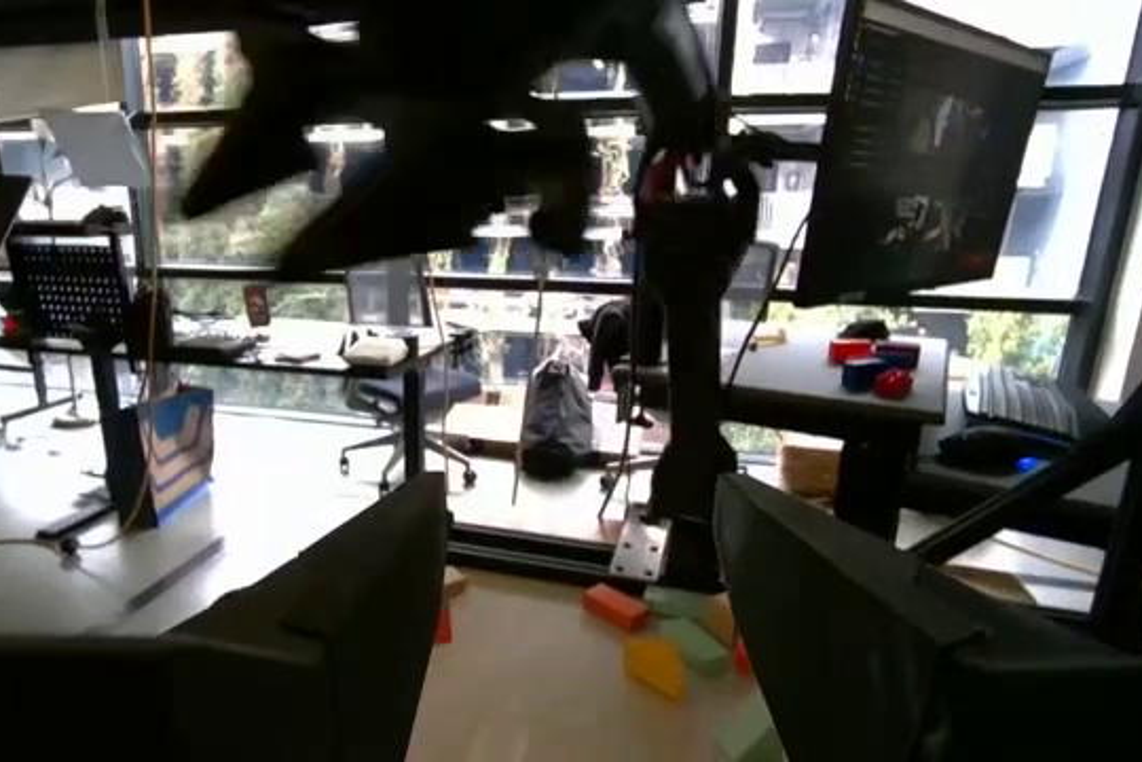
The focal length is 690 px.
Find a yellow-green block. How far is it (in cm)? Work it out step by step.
Pixel: (703, 652)
Edge pixels: (669, 620), (722, 672)
Span in the image = √((722 - 669)² + (672 - 620)²) = 74 px
Real span ≈ 6.3 cm
Depth = focal length × real span / span in the image = 690 × 6.3 / 74 = 58.7 cm
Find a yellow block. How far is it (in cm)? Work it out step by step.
Pixel: (652, 659)
Edge pixels: (627, 668), (684, 668)
Span in the image = 684 - 627 = 57 px
Real span ≈ 5.0 cm
Depth = focal length × real span / span in the image = 690 × 5.0 / 57 = 60.5 cm
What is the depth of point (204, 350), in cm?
227.7
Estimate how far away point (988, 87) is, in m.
1.00
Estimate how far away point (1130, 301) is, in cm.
277.0
